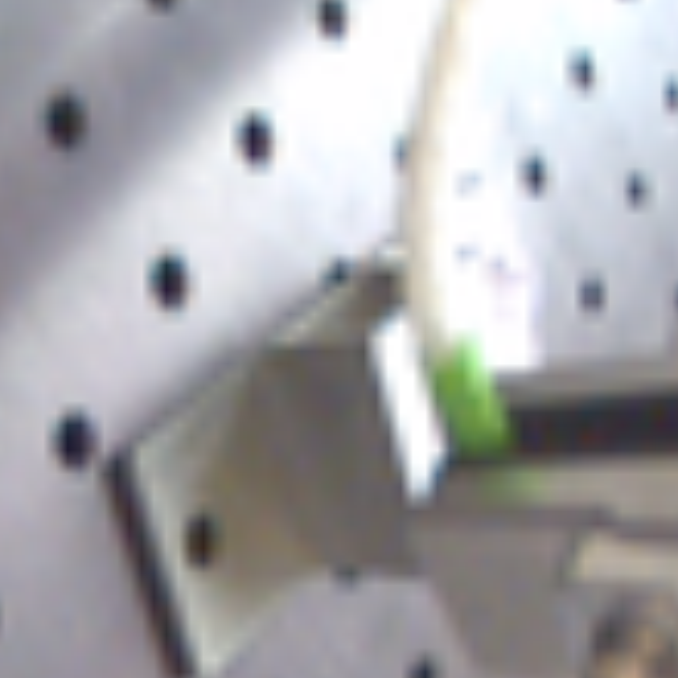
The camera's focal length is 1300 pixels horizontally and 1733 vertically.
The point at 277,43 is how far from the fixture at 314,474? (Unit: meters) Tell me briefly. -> Roughly 0.053 meters.
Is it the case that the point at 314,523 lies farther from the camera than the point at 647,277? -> no
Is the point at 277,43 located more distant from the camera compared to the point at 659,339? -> no
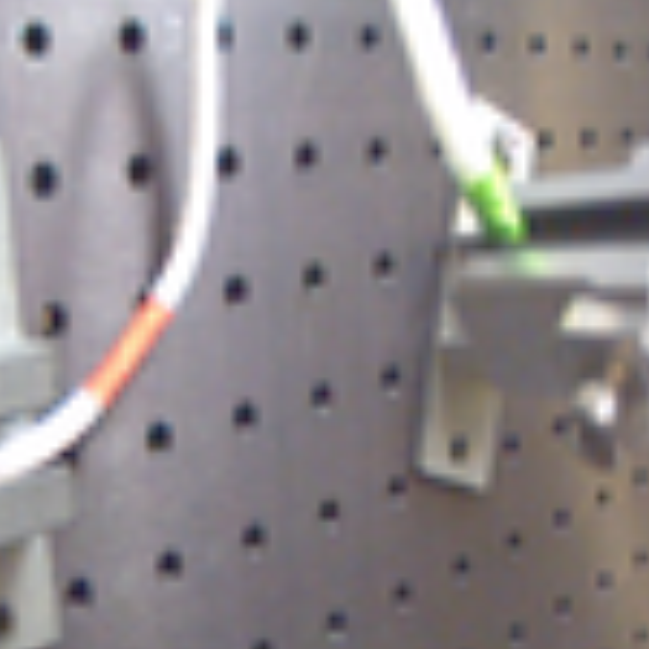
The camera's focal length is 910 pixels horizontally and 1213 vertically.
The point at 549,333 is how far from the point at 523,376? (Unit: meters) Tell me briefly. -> Roughly 0.010 meters.
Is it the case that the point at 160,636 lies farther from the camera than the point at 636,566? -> no
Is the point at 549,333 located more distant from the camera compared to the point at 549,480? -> no
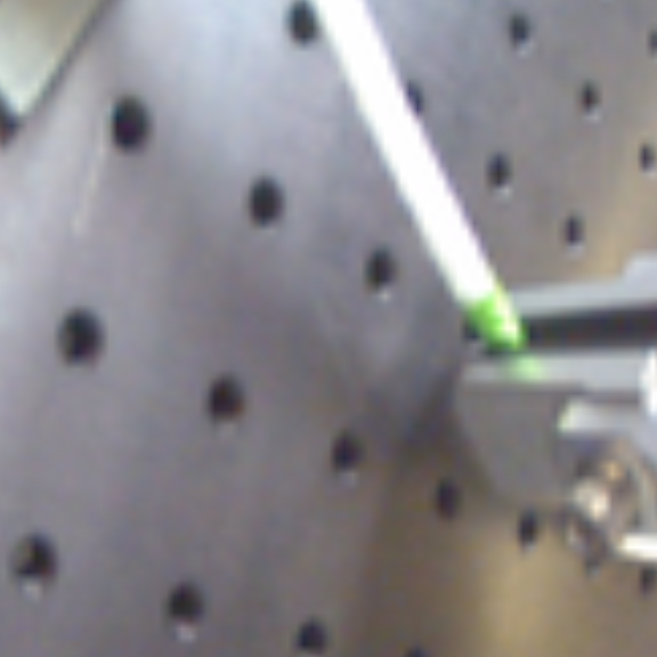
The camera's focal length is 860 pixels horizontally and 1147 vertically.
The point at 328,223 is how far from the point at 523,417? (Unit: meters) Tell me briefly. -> Roughly 0.040 meters.
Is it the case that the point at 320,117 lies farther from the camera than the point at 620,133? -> no
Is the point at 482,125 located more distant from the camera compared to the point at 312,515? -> yes
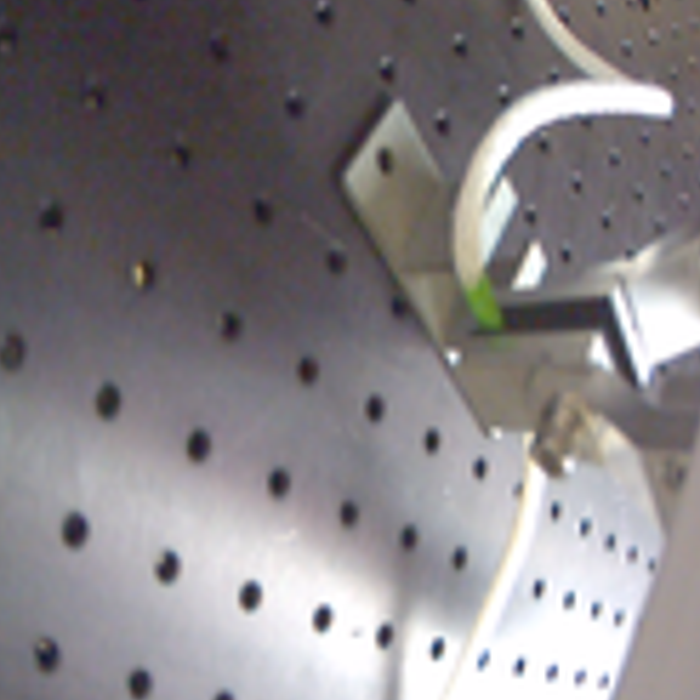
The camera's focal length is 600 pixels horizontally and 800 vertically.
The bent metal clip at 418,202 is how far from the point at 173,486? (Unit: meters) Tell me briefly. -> Roughly 0.095 meters.
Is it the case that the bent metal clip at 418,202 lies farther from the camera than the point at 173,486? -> yes
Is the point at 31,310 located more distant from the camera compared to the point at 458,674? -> no
